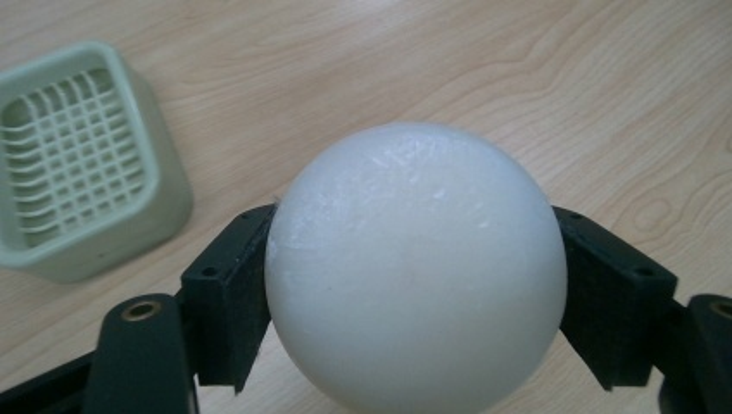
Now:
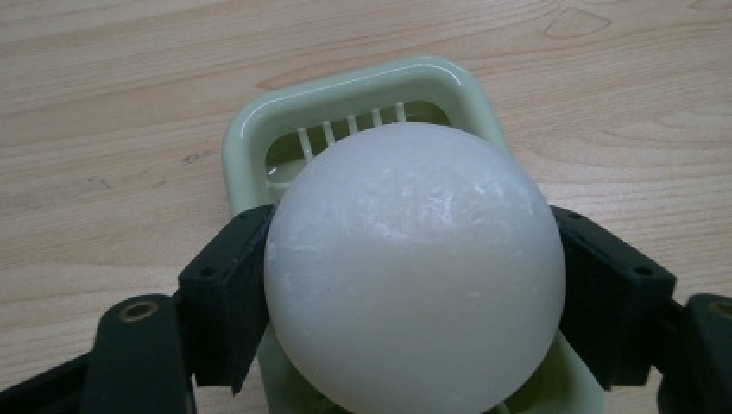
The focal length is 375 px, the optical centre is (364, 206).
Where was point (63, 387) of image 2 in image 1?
on the gripper
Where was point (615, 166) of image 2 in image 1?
[232, 76]
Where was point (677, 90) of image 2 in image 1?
[268, 26]
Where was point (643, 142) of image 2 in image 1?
[248, 58]
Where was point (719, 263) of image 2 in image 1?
[291, 107]
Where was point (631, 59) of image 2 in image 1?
[240, 17]
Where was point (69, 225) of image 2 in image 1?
out of view
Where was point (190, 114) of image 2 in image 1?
out of view
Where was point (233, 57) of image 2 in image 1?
out of view
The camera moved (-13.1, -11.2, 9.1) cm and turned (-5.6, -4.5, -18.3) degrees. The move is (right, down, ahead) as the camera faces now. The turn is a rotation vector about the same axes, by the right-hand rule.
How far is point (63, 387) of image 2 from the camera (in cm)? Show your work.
In image 1: it moves with the camera, so can't triangulate
Estimated depth ~ 5.9 cm
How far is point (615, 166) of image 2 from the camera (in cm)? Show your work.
In image 1: (232, 76)
Lens distortion: small
Without the rotation = (232, 76) rotated by (5.6, 4.5, 18.3) degrees = (313, 5)
Parallax in x = 313 - 615 = -302 px
Pixels from centre = 313 - 364 = -51 px
Depth = (focal length * move right - pixels from centre * move ahead) / parallax = (375 * (-13.1) - (-51) * 9.1) / (-302) = (-4912.5 - (-464.1)) / (-302) = -4448.4 / (-302) = 14.7 cm
